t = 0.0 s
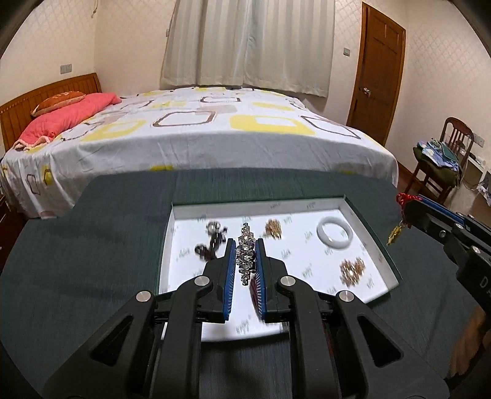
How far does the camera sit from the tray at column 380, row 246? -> 24 cm.
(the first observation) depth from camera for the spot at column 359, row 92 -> 162 cm.
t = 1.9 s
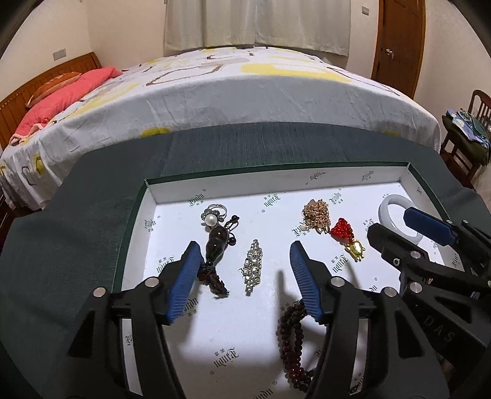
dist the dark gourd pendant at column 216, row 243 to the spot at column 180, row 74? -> 51 cm.
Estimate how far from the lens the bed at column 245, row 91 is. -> 32 cm.
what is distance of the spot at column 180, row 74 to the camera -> 43 cm.
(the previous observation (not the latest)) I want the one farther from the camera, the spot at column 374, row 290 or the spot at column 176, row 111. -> The spot at column 176, row 111.
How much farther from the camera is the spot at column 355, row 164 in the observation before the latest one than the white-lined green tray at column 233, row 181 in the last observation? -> 36 cm.
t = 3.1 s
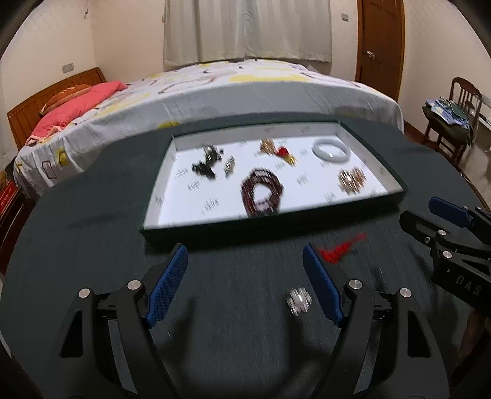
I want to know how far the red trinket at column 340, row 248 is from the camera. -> 16 cm.
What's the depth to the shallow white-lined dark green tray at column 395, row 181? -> 20 cm.
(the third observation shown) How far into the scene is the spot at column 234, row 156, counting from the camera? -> 30 cm.
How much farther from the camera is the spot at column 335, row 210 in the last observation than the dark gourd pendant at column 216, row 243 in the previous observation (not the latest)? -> 3 cm.
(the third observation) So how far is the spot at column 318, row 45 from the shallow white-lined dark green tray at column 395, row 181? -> 190 cm.
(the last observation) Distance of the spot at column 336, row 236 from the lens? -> 18 cm.
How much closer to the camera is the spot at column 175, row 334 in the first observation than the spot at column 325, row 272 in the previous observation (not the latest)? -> 3 cm.
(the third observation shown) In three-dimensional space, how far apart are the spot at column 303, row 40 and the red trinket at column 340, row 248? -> 195 cm.
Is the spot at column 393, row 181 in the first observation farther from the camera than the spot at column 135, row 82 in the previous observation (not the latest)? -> Yes.
